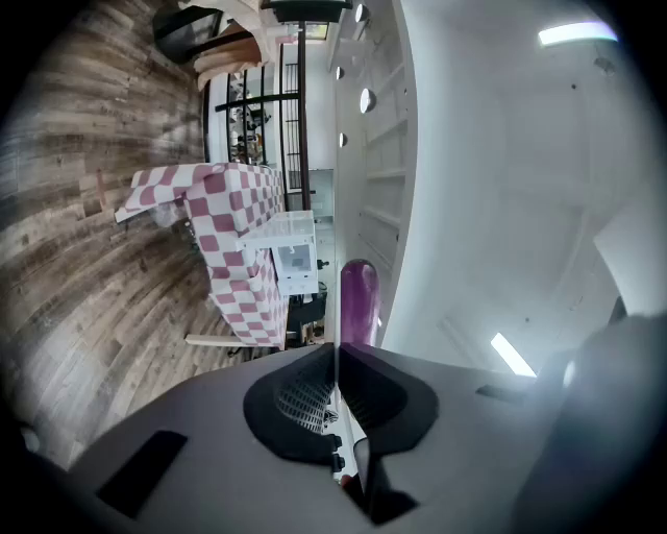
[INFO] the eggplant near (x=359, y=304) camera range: 138 mm
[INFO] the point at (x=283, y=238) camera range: 475 mm
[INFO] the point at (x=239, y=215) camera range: 498 mm
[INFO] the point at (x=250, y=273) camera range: 607 mm
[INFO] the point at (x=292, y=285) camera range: 933 mm
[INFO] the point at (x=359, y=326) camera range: 138 mm
